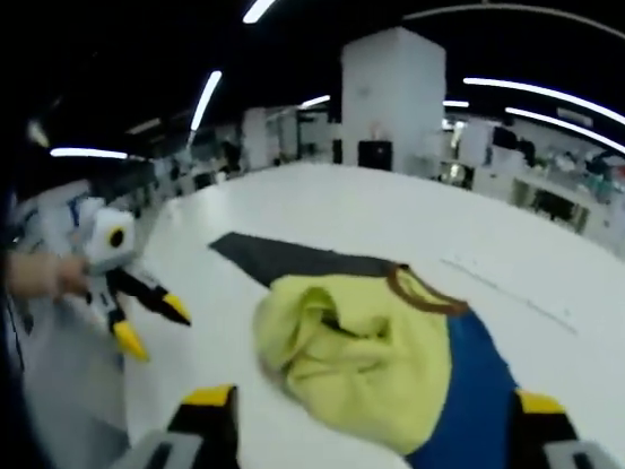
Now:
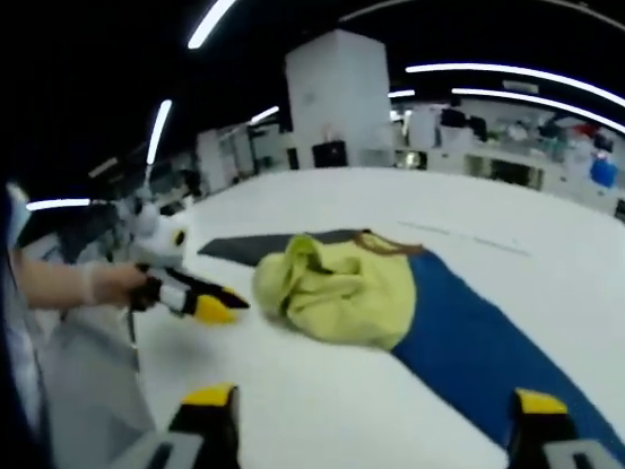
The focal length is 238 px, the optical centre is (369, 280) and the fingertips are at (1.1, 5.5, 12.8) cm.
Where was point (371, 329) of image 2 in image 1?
[385, 428]
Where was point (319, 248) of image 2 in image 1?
[338, 302]
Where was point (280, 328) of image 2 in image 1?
[278, 390]
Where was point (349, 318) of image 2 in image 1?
[362, 404]
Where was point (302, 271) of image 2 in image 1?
[313, 330]
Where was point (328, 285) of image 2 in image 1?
[343, 354]
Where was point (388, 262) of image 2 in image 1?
[424, 320]
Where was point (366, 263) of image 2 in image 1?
[397, 321]
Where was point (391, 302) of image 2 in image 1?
[420, 382]
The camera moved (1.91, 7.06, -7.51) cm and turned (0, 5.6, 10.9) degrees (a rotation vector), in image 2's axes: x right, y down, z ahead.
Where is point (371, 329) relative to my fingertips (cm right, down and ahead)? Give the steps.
Same point in image 1: (385, 428)
Lens distortion: too large to triangulate
Estimated depth ≈ 25.2 cm
Right of the camera = (x - centre x) * depth / focal length = (371 - 369) * 25.2 / 238 = 0.2 cm
Down from the camera = (y - centre y) * depth / focal length = (329 - 280) * 25.2 / 238 = 5.2 cm
Offset = (right, down, depth) - fingertips = (0.2, 5.2, 25.2) - (1.1, 5.5, 12.8) = (-0.9, -0.3, 12.4) cm
Between the fingers? no
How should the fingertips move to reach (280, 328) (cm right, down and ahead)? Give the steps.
Same point in image 1: (278, 390)
Lens distortion: too large to triangulate
Estimated depth ≈ 28.6 cm
Right of the camera ≈ -11.4 cm
Down from the camera ≈ 6.1 cm
Offset = (right, down, depth) - fingertips = (-11.4, 6.1, 28.6) - (1.1, 5.5, 12.8) = (-12.5, 0.6, 15.8) cm
Between the fingers? no
